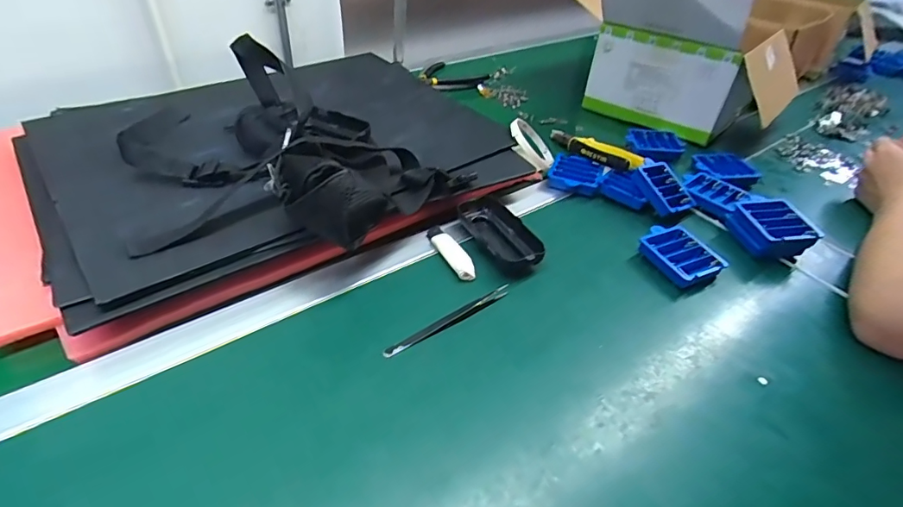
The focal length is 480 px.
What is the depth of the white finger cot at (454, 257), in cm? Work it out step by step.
Endpoints: (432, 227), (474, 279)
Actual size: about 7.1 cm
Size in pixels = sqrt((474 - 432)^2 + (279 - 227)^2) = 67 px
Depth = focal length * actual size / size in pixels = 480 * 7.1 / 67 = 50.9 cm
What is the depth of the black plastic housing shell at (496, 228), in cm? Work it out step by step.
Endpoints: (469, 201), (534, 265)
Actual size: about 10.0 cm
Size in pixels = sqrt((534 - 469)^2 + (265 - 201)^2) = 91 px
Depth = focal length * actual size / size in pixels = 480 * 10.0 / 91 = 52.7 cm
